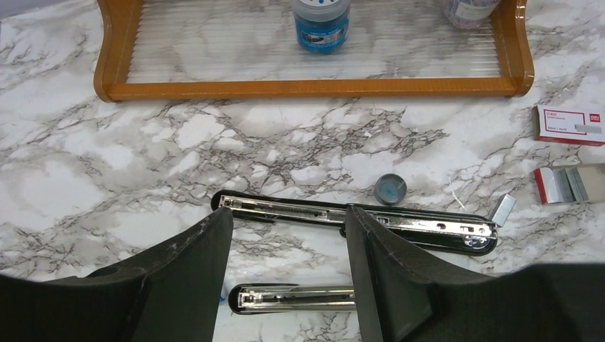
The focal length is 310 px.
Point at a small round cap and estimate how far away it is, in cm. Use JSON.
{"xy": [391, 189], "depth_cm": 33.3}
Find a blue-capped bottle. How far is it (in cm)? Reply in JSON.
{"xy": [321, 21], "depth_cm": 32.4}
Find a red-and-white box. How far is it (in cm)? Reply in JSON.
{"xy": [575, 125], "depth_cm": 33.4}
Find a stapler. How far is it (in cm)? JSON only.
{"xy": [399, 222], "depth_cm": 30.0}
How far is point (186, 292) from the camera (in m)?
0.086
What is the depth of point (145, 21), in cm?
42.6
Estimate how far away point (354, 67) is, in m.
0.380
